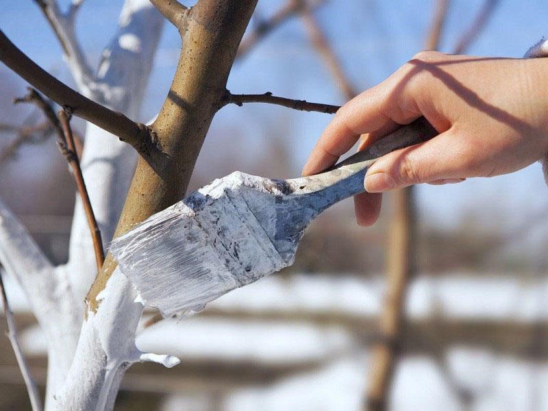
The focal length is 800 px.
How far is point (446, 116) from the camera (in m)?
0.454
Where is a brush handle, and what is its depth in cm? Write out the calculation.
Pixel: (357, 166)
Opposite edges: (294, 194), (429, 124)
Size in pixels = sqrt((429 - 294)**2 + (194 - 124)**2) = 152 px
True size ~ 8.5 cm
Distance = focal length * true size / size in pixels = 800 * 8.5 / 152 = 44.7 cm
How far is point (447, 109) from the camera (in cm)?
45.1
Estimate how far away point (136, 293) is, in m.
0.451
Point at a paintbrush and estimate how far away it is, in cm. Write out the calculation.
Pixel: (239, 228)
Opposite edges: (132, 280), (433, 132)
Size in pixels = sqrt((433 - 132)**2 + (280 - 132)**2) = 335 px
True size ~ 18.2 cm
Distance = focal length * true size / size in pixels = 800 * 18.2 / 335 = 43.5 cm
